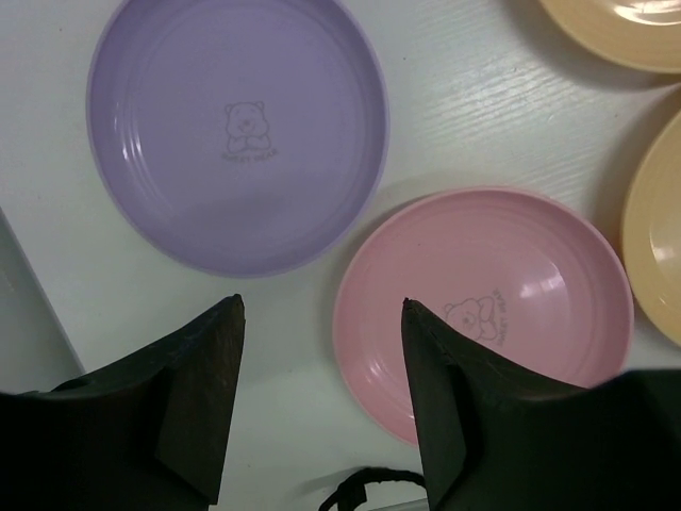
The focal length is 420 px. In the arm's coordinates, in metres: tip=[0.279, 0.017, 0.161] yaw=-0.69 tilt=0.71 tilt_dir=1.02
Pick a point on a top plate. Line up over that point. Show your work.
Top plate: at (634, 34)
Where the gripper would land: (360, 246)
Offset right in the image ≈ 0.166 m
Offset up in the image ≈ 0.129 m
Image right, in the arm's axes = (cos(yaw), sin(yaw)) = (cos(-0.69), sin(-0.69)) = (0.771, -0.637)
Image up, in the arm's axes = (-sin(yaw), cos(yaw)) = (0.637, 0.771)
Move = offset right * image right + offset up * image up = 0.166 * (0.771, -0.637) + 0.129 * (0.637, 0.771) = (0.210, -0.006) m
Goal = tip + move = (0.279, 0.017) + (0.210, -0.006) = (0.489, 0.011) m
Distance to move = sqrt(0.210^2 + (-0.006)^2) = 0.210 m
Lined up already (within 0.02 m)? 0.210 >= 0.02, so no
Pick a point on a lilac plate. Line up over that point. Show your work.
Lilac plate: at (237, 112)
Where the gripper would land: (360, 246)
Offset right in the image ≈ -0.084 m
Offset up in the image ≈ 0.093 m
Image right, in the arm's axes = (cos(yaw), sin(yaw)) = (cos(-0.69), sin(-0.69)) = (0.771, -0.637)
Image up, in the arm's axes = (-sin(yaw), cos(yaw)) = (0.637, 0.771)
Move = offset right * image right + offset up * image up = -0.084 * (0.771, -0.637) + 0.093 * (0.637, 0.771) = (-0.006, 0.125) m
Goal = tip + move = (0.279, 0.017) + (-0.006, 0.125) = (0.273, 0.142) m
Distance to move = sqrt((-0.006)^2 + 0.125^2) = 0.125 m
Lined up already (within 0.02 m)? 0.125 >= 0.02, so no
